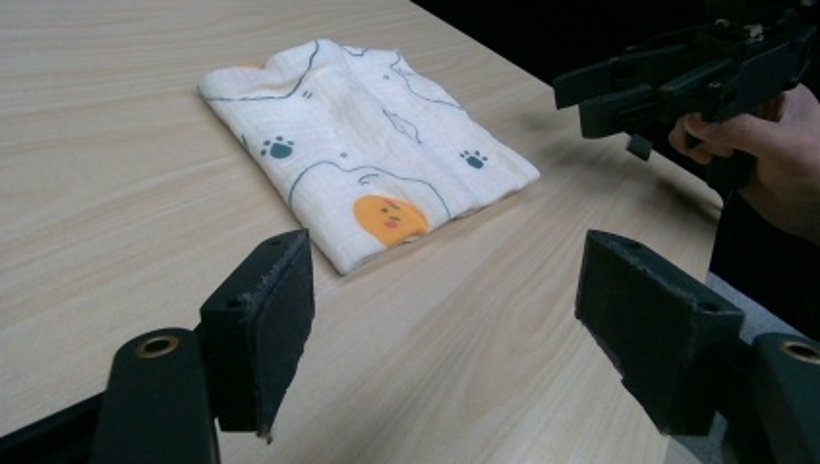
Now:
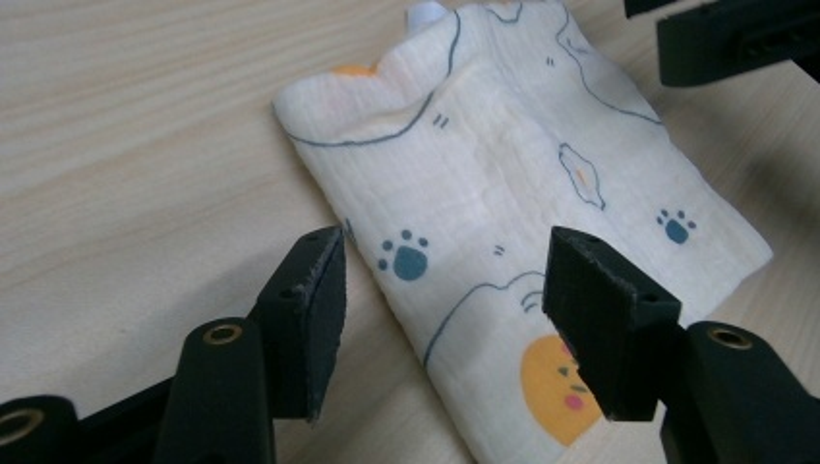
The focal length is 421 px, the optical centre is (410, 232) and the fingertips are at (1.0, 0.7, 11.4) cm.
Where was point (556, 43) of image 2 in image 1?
[390, 68]
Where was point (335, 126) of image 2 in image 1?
[237, 90]
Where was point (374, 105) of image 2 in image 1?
[262, 80]
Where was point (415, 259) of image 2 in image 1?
[285, 149]
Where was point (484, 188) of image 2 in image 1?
[335, 127]
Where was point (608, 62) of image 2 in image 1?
[426, 80]
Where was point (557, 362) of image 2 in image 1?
[380, 206]
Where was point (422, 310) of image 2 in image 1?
[286, 170]
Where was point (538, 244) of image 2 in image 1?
[370, 154]
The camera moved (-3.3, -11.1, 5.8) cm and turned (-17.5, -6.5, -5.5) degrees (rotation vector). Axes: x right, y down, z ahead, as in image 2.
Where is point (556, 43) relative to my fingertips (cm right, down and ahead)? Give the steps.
Match in image 1: (390, 68)
Lens distortion: small
With the camera's turn undone = (390, 68) rotated by (17.5, 6.5, 5.5) degrees = (465, -106)
Parallax in y = -106 − 43 = -149 px
Pixels from centre = -106 − 232 = -338 px
Depth = (focal length × move down − pixels from centre × move ahead) / parallax = (421 × (-11.1) − (-338) × 5.8) / (-149) = (-4673.1 − (-1960.4)) / (-149) = -2712.7 / (-149) = 18.2 cm
Right of the camera = (x − centre x) × depth / focal length = (556 − 410) × 18.2 / 421 = 6.3 cm
Down from the camera = (y − centre y) × depth / focal length = (43 − 232) × 18.2 / 421 = -8.2 cm
Offset = (right, down, depth) − fingertips = (6.3, -8.2, 18.2) − (1.0, 0.7, 11.4) = (5.3, -8.9, 6.8) cm
Between the fingers? no
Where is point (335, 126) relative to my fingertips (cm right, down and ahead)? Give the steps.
Match in image 1: (237, 90)
Lens distortion: small
With the camera's turn undone = (237, 90) rotated by (17.5, 6.5, 5.5) degrees = (289, -82)
Parallax in y = -82 − 126 = -208 px
Pixels from centre = -82 − 232 = -314 px
Depth = (focal length × move down − pixels from centre × move ahead) / parallax = (421 × (-11.1) − (-314) × 5.8) / (-208) = (-4673.1 − (-1821.2)) / (-208) = -2851.9 / (-208) = 13.7 cm
Right of the camera = (x − centre x) × depth / focal length = (335 − 410) × 13.7 / 421 = -2.4 cm
Down from the camera = (y − centre y) × depth / focal length = (126 − 232) × 13.7 / 421 = -3.4 cm
Offset = (right, down, depth) − fingertips = (-2.4, -3.4, 13.7) − (1.0, 0.7, 11.4) = (-3.4, -4.1, 2.3) cm
Between the fingers? no
